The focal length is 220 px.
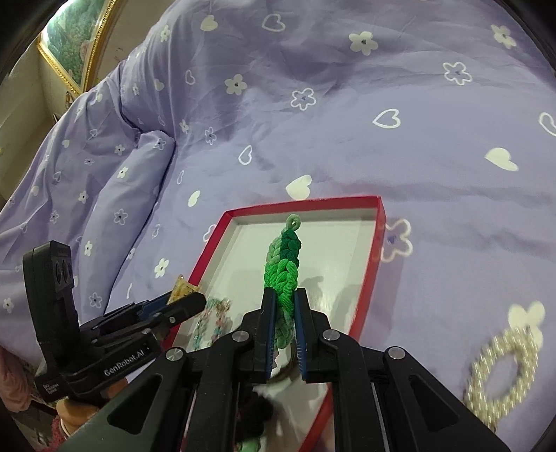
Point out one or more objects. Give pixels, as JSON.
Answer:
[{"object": "silver beaded ring", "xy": [502, 369]}, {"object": "green braided band", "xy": [281, 271]}]

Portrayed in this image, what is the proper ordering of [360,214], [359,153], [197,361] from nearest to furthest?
[197,361]
[360,214]
[359,153]

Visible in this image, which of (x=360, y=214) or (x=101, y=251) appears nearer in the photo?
(x=360, y=214)

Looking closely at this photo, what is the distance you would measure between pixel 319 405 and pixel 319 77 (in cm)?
39.7

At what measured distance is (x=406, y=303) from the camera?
0.418 ft

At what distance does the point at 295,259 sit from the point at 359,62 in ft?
0.983

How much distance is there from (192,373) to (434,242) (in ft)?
0.579

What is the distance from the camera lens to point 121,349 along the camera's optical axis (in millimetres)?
88

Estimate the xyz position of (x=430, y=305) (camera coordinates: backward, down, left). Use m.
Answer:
(-0.115, 0.054, -0.106)

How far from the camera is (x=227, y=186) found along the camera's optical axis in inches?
14.31

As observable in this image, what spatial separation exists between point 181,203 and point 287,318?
1.355ft

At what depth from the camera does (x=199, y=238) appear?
333 mm

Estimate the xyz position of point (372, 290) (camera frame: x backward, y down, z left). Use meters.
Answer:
(-0.146, 0.048, -0.071)

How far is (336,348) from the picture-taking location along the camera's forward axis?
0.068m

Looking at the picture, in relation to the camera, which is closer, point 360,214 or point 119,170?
point 360,214

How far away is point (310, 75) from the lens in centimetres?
28.0

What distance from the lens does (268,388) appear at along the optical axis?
0.142 meters

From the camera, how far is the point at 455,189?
0.138 m
